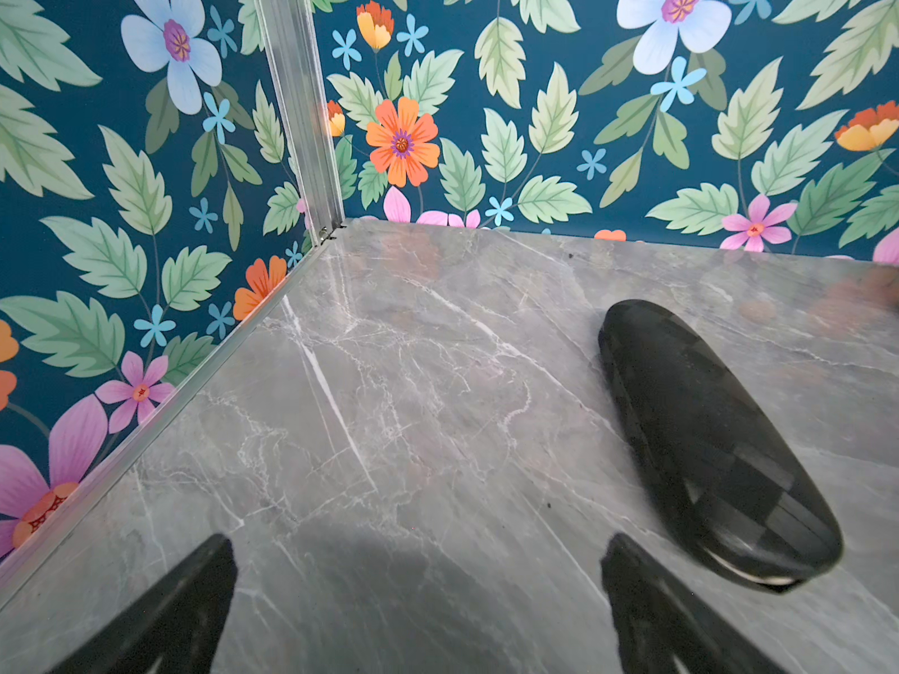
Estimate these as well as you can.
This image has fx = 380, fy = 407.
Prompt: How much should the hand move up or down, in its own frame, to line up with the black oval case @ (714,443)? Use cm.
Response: down 2.9

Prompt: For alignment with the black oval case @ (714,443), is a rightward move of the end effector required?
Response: yes

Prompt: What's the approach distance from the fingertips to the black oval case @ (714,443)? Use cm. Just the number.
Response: 7.0

